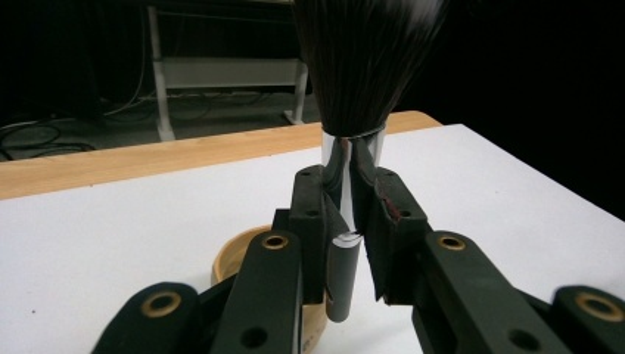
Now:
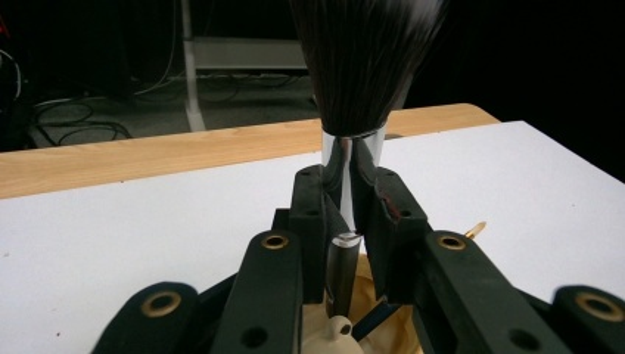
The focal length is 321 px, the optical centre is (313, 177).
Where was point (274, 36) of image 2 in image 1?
[243, 55]
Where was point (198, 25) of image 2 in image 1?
[167, 46]
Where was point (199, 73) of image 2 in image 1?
[170, 92]
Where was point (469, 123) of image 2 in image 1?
[414, 127]
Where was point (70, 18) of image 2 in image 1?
[35, 41]
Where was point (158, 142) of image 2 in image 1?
[125, 152]
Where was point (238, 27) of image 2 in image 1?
[207, 47]
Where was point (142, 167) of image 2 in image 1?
[110, 174]
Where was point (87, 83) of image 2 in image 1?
[54, 105]
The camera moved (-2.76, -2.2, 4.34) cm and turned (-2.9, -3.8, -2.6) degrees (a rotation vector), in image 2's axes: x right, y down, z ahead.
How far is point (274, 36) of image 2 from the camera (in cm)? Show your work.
In image 1: (243, 55)
Lens distortion: small
With the camera's turn undone = (243, 55) rotated by (2.9, 3.8, 2.6) degrees = (270, 35)
Disparity in x = 270 - 274 = -4 px, too small to triangulate
Estimated depth ≈ 158.5 cm
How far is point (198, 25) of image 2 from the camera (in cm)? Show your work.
In image 1: (167, 46)
Lens distortion: small
With the camera's turn undone = (167, 46) rotated by (2.9, 3.8, 2.6) degrees = (195, 24)
Disparity in x = 195 - 198 = -3 px, too small to triangulate
Estimated depth ≈ 142.6 cm
